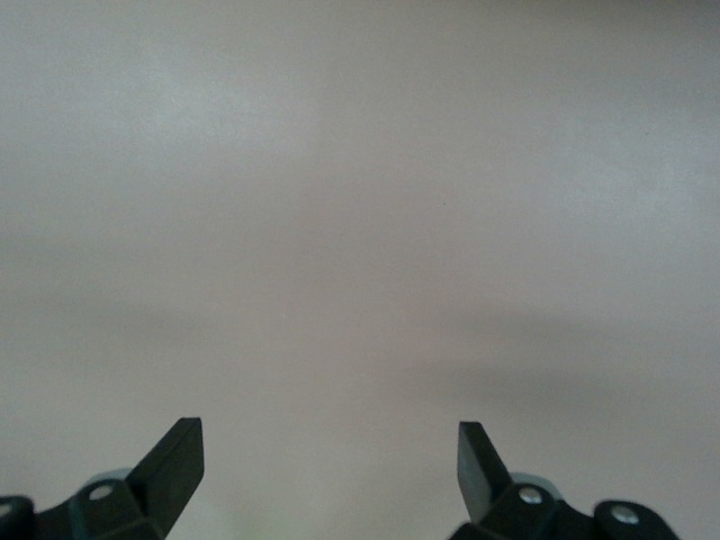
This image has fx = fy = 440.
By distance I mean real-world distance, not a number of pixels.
straight-line distance point (684, 26) to point (204, 205) ... 57.3 centimeters
nearest pick (point (684, 26), point (33, 263)) ... point (684, 26)
depth at point (9, 368) ... 57.5 centimeters
viewer distance to point (315, 460) ... 58.4 centimeters
depth of point (386, 178) ... 51.0 centimeters
point (386, 178) to point (9, 368) straight line ... 55.6 centimeters
